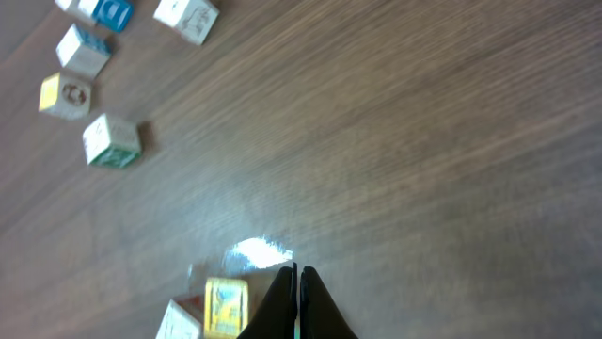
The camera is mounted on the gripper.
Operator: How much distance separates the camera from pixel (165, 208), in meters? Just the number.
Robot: 0.240
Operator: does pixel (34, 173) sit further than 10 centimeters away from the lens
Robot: yes
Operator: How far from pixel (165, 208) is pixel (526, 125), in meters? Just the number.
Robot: 0.240
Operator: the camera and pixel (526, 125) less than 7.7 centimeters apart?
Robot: no
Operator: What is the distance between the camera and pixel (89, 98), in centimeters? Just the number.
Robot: 31.1
